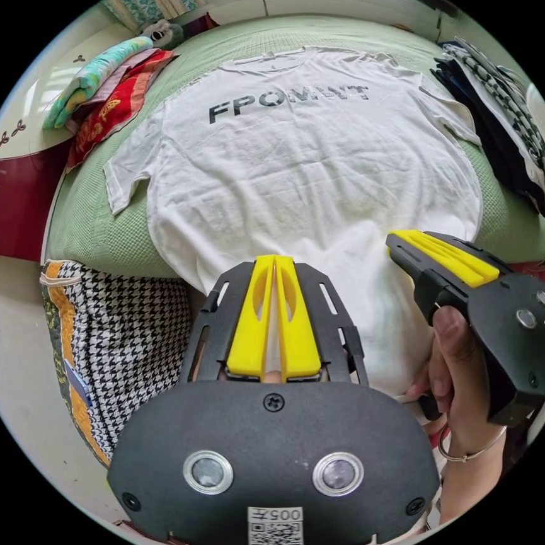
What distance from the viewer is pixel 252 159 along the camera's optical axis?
0.704 ft

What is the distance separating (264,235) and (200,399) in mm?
188

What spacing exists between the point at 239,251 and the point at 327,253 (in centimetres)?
10.7

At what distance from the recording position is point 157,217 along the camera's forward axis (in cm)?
23.4

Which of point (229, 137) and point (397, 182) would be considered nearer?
point (397, 182)

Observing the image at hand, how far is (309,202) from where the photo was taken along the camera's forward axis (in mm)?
202

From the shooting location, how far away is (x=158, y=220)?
0.233 metres

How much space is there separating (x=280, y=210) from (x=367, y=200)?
0.355 feet

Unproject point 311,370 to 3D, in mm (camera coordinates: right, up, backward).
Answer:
(15, -38, -63)

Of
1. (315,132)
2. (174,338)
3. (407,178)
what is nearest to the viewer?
(407,178)

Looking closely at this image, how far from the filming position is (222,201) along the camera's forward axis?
22.1 cm

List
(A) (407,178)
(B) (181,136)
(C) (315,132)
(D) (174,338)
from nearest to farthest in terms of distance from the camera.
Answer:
(A) (407,178)
(C) (315,132)
(B) (181,136)
(D) (174,338)

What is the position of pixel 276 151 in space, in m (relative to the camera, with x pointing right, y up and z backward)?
(0.005, 0.164, -0.208)

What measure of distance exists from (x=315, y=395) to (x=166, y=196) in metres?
0.303

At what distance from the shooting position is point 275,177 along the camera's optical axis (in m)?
0.209

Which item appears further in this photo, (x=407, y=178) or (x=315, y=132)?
(x=315, y=132)

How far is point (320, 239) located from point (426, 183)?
175 millimetres

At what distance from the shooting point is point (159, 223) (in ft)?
0.766

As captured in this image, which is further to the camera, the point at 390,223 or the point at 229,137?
the point at 229,137

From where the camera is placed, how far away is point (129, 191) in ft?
0.871

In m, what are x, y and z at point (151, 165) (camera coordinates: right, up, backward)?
(-0.225, 0.195, -0.247)

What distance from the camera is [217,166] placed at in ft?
0.733

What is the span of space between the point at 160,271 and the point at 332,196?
11.96 inches
